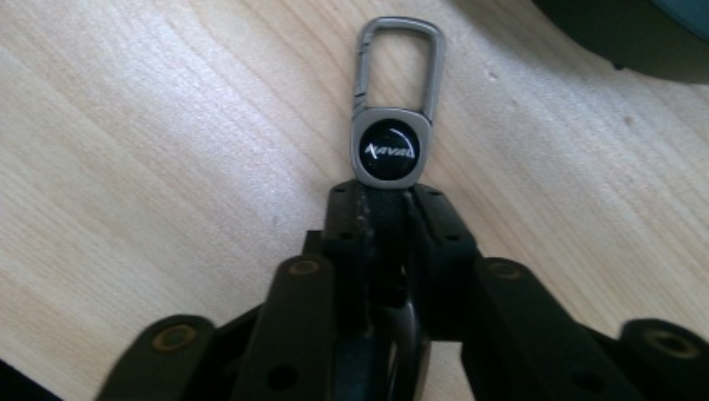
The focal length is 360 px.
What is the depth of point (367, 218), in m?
0.084
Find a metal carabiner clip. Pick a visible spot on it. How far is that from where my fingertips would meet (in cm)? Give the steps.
Where the fingertips would meet: pixel (382, 221), depth ≈ 11.2 cm
Metal carabiner clip: pixel (392, 129), depth ≈ 8.1 cm
Ahead = object depth − fingertip depth = 8.1 − 11.2 = -3.1 cm
Right of the fingertips ≈ 0.0 cm
Down from the fingertips ≈ -2.2 cm
Distance = √(ahead² + right² + down²) = √((-3.1)² + 0.0² + (-2.2)²) = 3.8 cm
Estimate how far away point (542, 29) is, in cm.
9.2
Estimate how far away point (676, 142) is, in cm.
10.0
